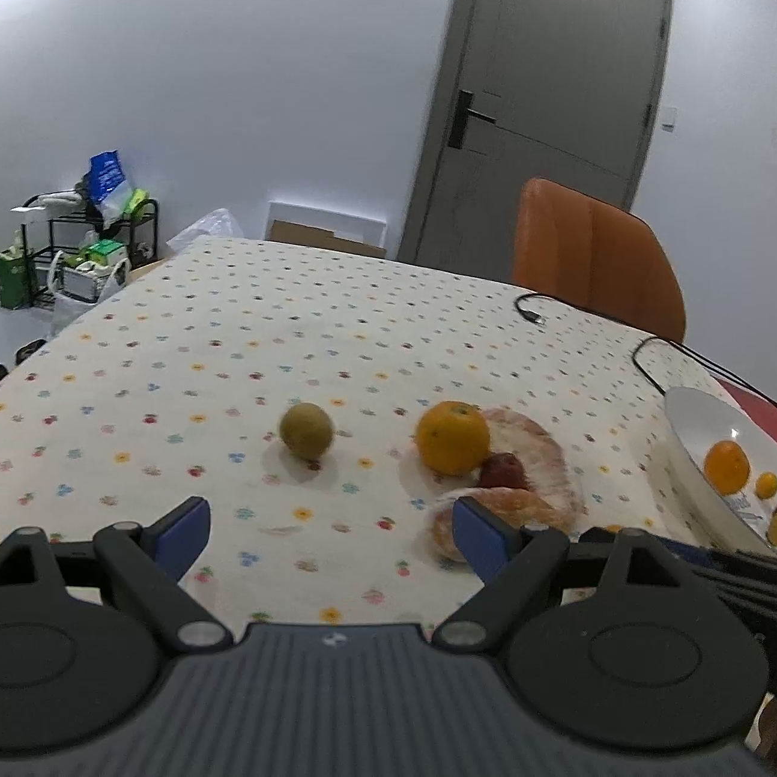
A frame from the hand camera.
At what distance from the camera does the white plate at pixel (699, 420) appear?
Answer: 28.5 centimeters
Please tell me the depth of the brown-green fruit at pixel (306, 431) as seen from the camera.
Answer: 20.7 centimeters
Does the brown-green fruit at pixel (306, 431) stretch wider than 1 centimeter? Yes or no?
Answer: Yes
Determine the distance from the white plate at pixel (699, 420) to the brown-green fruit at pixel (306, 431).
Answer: 33.4 centimeters
